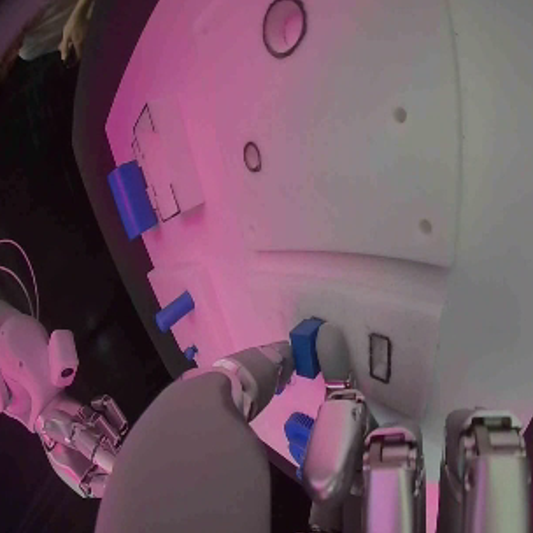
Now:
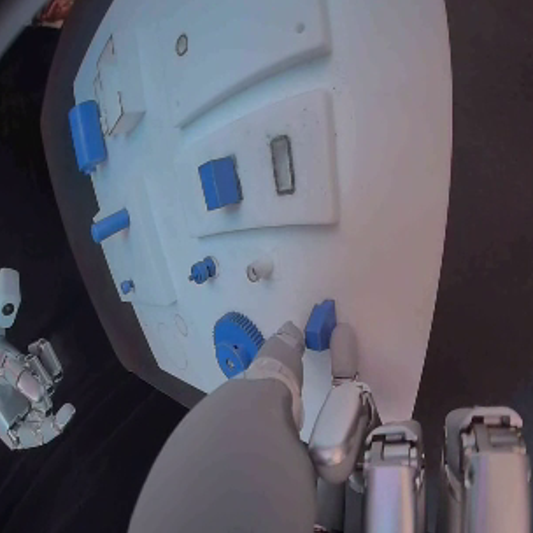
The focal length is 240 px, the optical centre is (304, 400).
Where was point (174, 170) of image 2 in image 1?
[246, 282]
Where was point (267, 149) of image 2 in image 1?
[364, 335]
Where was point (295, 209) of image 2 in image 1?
[385, 393]
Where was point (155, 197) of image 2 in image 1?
[222, 290]
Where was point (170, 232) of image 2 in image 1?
[241, 328]
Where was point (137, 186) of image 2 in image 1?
[201, 276]
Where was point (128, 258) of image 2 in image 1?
[192, 328]
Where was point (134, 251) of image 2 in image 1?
[198, 327]
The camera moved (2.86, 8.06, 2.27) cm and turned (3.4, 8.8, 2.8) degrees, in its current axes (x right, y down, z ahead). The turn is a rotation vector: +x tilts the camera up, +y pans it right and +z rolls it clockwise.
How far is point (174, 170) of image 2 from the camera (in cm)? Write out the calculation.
In image 1: (246, 282)
Lens distortion: too large to triangulate
Depth by eye ≈ 12.8 cm
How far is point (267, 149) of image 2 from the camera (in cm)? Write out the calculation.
In image 1: (364, 335)
Lens distortion: too large to triangulate
Depth by eye ≈ 9.4 cm
